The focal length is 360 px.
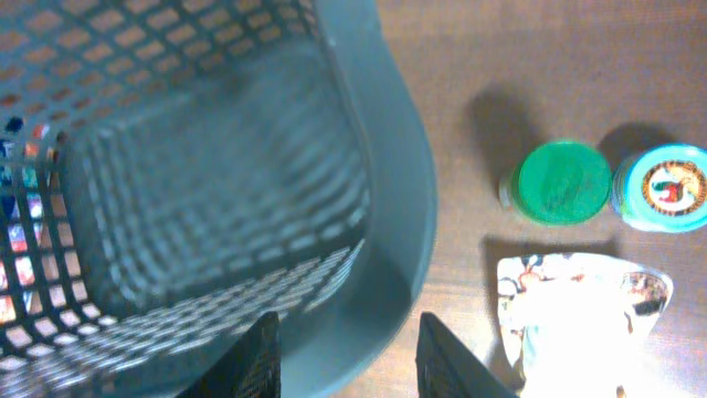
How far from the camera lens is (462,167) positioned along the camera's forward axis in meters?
0.369

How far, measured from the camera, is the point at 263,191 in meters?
0.390

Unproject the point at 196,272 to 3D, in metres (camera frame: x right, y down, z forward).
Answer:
(-0.172, 0.083, 0.400)

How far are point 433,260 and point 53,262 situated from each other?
1.369 ft

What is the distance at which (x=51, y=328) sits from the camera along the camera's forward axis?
366mm

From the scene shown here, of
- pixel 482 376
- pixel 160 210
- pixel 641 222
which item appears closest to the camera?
pixel 482 376

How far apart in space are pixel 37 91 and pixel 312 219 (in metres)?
0.298

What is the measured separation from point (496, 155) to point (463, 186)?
1.78 inches

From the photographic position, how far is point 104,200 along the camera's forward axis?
430 mm

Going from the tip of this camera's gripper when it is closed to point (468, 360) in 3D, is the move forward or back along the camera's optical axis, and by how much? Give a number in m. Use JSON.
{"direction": "back", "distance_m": 0.027}

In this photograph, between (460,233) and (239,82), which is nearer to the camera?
(460,233)

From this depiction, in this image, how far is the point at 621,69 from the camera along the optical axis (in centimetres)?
34.2

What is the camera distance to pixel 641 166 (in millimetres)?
306

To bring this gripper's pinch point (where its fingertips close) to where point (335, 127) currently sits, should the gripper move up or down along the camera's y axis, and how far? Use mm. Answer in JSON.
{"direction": "up", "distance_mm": 108}

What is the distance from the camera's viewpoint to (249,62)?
1.293 feet

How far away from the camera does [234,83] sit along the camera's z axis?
1.315ft

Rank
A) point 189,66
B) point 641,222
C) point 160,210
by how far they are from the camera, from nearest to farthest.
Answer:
point 641,222 < point 189,66 < point 160,210

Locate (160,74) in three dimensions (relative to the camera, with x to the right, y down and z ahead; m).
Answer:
(-0.206, -0.134, 0.388)

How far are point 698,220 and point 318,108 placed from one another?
1.158 ft

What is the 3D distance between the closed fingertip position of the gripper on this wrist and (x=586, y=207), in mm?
252

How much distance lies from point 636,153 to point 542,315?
17.4 centimetres

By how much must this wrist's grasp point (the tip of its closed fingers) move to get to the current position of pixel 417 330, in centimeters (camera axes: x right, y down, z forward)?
(7.0, 10.2, 27.7)

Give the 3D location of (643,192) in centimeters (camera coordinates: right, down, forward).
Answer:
(25.3, -0.4, 30.6)

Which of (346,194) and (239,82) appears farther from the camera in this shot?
(239,82)

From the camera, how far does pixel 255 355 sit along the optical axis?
71mm

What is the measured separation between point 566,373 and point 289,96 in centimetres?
37.7

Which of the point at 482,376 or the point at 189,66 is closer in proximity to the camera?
the point at 482,376
